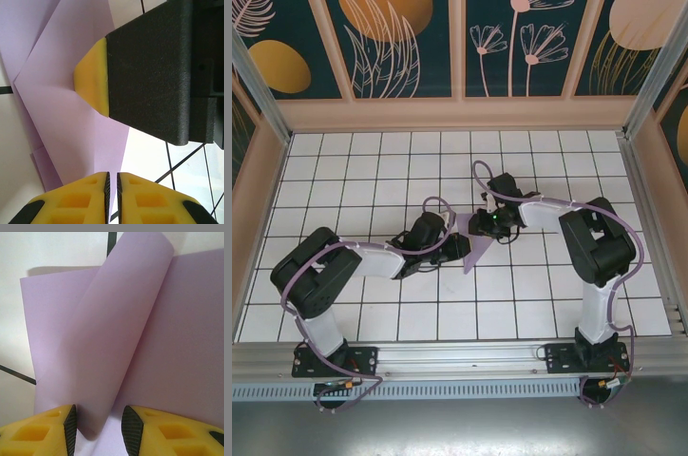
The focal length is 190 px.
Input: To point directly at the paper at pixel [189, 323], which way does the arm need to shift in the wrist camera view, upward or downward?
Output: up
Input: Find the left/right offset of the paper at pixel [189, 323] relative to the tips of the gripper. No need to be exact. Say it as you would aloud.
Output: three centimetres right
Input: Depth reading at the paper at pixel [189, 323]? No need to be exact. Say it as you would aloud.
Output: seven centimetres
